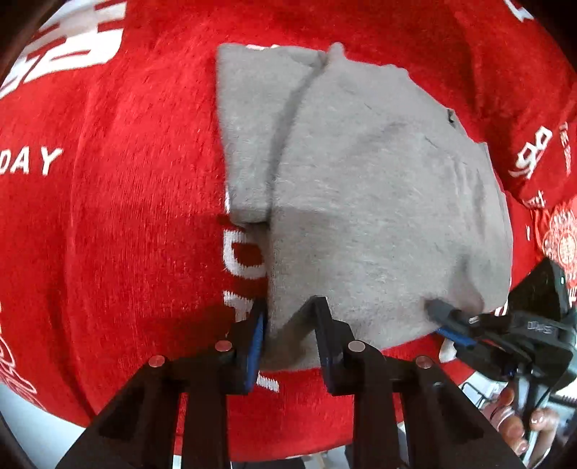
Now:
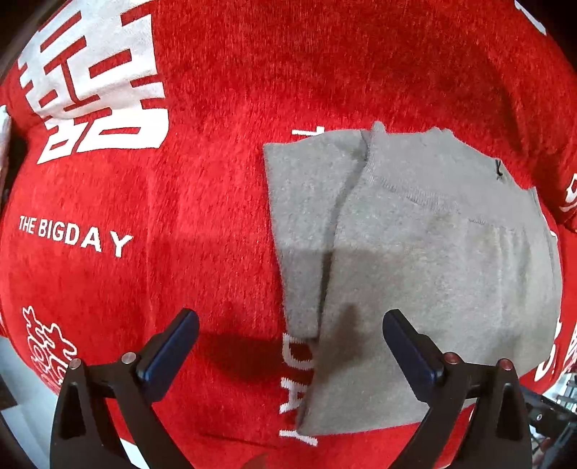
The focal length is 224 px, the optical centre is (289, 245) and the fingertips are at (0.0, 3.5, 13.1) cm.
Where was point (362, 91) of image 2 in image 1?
[325, 19]
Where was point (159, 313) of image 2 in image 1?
[80, 225]
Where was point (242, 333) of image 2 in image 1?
[174, 232]
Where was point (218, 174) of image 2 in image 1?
[164, 76]
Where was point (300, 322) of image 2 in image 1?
[247, 200]
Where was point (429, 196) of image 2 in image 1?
[386, 108]
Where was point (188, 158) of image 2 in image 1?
[135, 70]
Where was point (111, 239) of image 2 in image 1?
[40, 155]
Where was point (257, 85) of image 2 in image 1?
[219, 6]
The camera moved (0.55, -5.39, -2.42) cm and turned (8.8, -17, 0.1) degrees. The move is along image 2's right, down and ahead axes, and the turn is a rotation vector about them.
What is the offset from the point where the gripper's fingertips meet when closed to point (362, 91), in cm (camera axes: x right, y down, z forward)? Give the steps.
Match in image 1: (325, 19)
Lens distortion: too large to triangulate
Depth by eye ≈ 18.1 cm
Right of the camera ≈ 7.5 cm
Down from the camera ≈ -15.8 cm
Offset = (right, down, depth) − fingertips = (7.5, -15.8, 18.1) − (0.0, 3.5, 13.1) = (7.5, -19.3, 5.0) cm
Is that point where the fingertips would close? no
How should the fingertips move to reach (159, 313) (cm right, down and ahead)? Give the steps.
Match in image 1: (80, 225)
Lens distortion: too large to triangulate
Depth by eye ≈ 16.7 cm
Right of the camera ≈ -11.6 cm
Down from the camera ≈ 6.0 cm
Offset = (right, down, depth) − fingertips = (-11.6, 6.0, 16.7) − (0.0, 3.5, 13.1) = (-11.6, 2.5, 3.6) cm
Is that point where the fingertips would close? no
